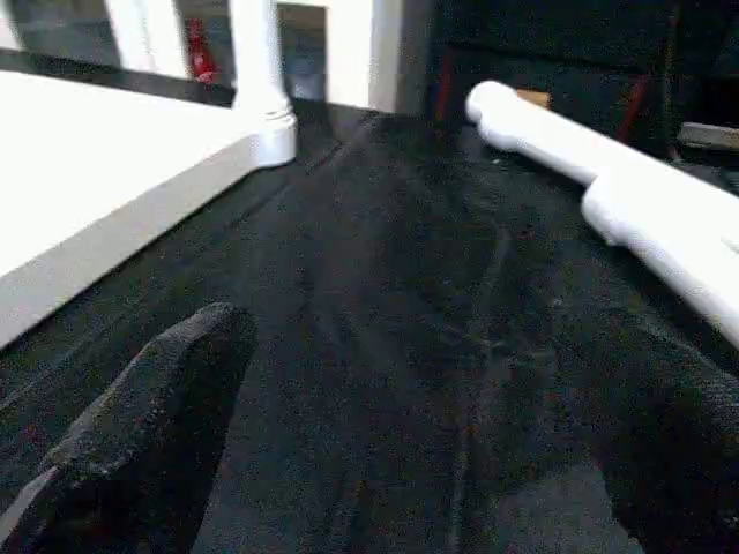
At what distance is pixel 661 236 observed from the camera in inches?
11.92

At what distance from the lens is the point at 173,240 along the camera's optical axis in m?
0.345

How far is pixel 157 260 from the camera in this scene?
324 millimetres

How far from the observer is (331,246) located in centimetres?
34.5

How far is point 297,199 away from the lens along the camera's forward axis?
1.320ft

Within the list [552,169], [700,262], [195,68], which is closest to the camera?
[700,262]

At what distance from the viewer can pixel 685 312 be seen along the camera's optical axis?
29.1 cm

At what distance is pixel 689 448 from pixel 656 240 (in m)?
0.289

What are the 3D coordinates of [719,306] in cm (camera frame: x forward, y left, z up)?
(26.0, -20.2, -1.3)

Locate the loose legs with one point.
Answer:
(612, 162)

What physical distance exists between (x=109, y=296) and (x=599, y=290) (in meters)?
0.323

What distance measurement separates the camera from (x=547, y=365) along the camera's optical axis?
252 millimetres

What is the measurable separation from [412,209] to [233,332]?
0.325 meters

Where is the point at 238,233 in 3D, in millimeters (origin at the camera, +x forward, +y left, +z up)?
(356, 101, 39)

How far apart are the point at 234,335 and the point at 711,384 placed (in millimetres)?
78

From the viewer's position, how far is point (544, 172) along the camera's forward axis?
18.29 inches

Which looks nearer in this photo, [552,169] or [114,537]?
[114,537]

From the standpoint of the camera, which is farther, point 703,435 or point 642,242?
point 642,242
